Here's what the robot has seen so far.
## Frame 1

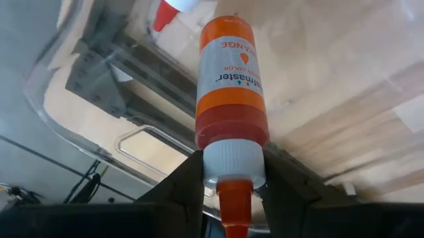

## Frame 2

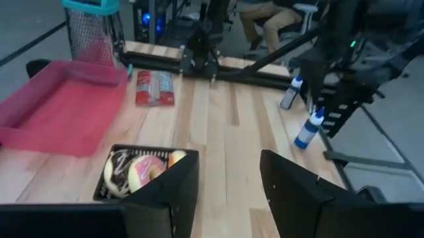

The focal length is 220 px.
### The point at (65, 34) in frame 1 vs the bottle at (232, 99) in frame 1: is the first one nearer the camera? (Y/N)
N

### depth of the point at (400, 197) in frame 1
Its depth is about 10.6 in.

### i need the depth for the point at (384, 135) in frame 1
Its depth is about 8.2 in.

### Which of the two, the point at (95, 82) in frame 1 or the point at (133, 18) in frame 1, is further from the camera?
My answer is the point at (95, 82) in frame 1.

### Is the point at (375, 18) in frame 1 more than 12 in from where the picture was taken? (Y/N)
N

